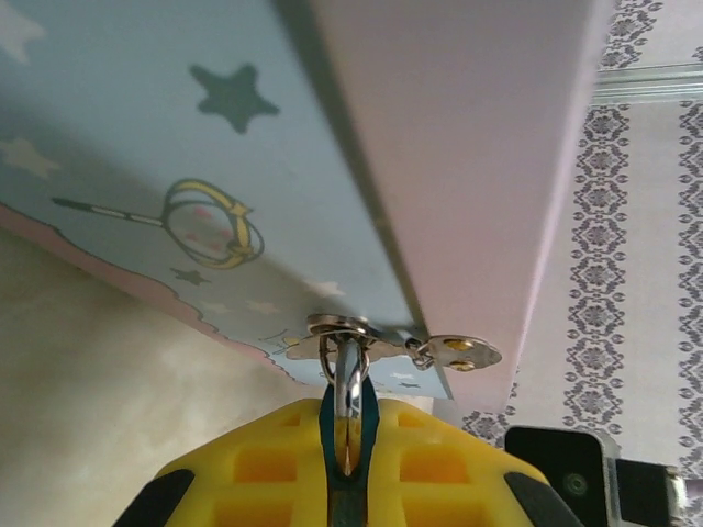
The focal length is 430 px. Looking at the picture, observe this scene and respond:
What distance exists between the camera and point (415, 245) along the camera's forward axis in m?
0.058

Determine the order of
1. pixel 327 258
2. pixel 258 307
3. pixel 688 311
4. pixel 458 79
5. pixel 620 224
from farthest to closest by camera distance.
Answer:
pixel 620 224 > pixel 688 311 > pixel 258 307 > pixel 327 258 > pixel 458 79

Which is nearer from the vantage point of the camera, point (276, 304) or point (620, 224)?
point (276, 304)

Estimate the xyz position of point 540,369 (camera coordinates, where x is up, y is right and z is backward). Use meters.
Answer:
(-0.147, 0.283, -0.618)

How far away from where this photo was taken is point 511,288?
6.5cm

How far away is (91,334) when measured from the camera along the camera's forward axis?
91 millimetres

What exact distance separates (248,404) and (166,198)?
11.2 centimetres

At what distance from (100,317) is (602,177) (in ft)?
2.393

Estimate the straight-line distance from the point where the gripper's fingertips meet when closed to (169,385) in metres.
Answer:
0.051

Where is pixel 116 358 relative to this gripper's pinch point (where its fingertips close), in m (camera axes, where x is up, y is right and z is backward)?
(0.014, -0.052, -0.004)

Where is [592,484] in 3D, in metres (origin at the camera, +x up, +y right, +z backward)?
(-0.087, 0.099, -0.170)

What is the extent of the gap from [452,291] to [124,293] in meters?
0.073

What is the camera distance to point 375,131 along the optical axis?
42 mm

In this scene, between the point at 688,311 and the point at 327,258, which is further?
the point at 688,311

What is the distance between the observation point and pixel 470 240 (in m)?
0.055

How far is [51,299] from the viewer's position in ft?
0.269

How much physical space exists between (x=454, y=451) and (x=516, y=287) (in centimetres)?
2.9

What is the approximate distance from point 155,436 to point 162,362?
1.9 cm

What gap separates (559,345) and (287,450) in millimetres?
638

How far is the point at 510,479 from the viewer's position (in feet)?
0.203

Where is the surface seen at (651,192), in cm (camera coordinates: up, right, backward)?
(10.9, 44.9, -62.3)

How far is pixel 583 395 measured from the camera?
1.945 feet

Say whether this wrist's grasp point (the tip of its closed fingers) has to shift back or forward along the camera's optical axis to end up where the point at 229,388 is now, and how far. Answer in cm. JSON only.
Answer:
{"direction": "forward", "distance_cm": 4.5}

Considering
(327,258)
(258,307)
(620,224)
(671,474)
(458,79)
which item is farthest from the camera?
(620,224)

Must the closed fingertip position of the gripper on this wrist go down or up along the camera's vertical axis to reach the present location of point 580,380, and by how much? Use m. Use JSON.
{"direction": "down", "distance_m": 0.124}

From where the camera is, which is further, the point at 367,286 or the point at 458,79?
the point at 367,286

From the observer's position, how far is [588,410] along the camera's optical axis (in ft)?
1.926
